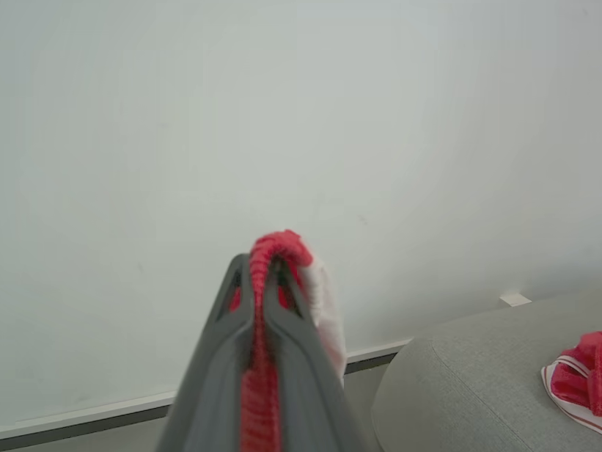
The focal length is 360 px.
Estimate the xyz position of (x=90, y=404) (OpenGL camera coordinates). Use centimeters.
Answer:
(-41.3, -35.4, -63.7)

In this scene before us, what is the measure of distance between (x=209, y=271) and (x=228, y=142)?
23.3cm

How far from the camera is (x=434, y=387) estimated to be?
57.1cm

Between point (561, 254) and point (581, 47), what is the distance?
0.589m

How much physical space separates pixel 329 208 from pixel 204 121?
0.287 m

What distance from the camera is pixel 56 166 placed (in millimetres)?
453

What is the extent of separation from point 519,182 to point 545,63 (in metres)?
0.256

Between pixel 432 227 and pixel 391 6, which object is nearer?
pixel 391 6

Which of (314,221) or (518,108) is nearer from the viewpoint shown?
(314,221)

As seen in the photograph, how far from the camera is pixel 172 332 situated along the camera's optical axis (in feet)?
2.139

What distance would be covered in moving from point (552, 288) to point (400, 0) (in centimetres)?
102.4

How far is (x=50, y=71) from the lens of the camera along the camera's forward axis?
1.343ft

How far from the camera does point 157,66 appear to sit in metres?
0.463

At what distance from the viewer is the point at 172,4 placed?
443 millimetres

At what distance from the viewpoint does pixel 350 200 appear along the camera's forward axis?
703mm

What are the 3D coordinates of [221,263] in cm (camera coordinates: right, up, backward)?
(-14.5, -6.9, -63.5)

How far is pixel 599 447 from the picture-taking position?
0.450 meters

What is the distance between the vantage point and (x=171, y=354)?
673 mm

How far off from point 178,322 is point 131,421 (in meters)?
0.262

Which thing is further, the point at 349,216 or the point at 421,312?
the point at 421,312

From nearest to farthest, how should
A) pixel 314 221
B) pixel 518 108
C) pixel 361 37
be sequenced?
pixel 361 37
pixel 314 221
pixel 518 108

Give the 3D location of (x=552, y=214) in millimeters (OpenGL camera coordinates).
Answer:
(653, 29, -1012)

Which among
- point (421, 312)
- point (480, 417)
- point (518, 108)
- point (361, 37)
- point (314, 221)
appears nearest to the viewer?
point (480, 417)
